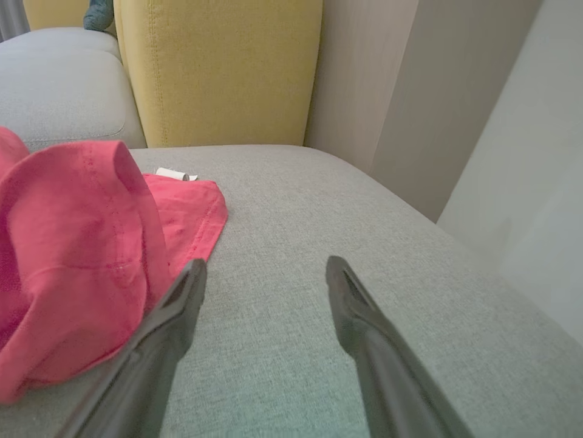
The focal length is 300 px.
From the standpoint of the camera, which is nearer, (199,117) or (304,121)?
(199,117)

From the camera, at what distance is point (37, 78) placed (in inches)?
26.62

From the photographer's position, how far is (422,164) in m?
0.58

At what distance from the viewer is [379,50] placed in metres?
0.47

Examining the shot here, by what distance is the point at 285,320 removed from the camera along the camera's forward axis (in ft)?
0.61

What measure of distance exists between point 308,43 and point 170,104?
0.26 metres

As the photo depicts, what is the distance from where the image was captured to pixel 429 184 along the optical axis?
24.69 inches

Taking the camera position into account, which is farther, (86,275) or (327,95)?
(327,95)

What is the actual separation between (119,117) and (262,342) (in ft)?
1.99

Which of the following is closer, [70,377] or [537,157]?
[70,377]

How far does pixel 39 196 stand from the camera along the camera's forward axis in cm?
12.9

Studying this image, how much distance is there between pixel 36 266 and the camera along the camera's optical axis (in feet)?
0.37

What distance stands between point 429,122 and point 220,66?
353mm

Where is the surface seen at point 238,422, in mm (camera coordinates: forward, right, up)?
(133, -25, -97)

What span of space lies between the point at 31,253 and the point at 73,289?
0.02 m

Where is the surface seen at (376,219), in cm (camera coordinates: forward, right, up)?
(31.5, 8.6, -0.1)

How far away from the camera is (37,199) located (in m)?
0.13

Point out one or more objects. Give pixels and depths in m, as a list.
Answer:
- yellow cushion [218, 66]: 0.482 m
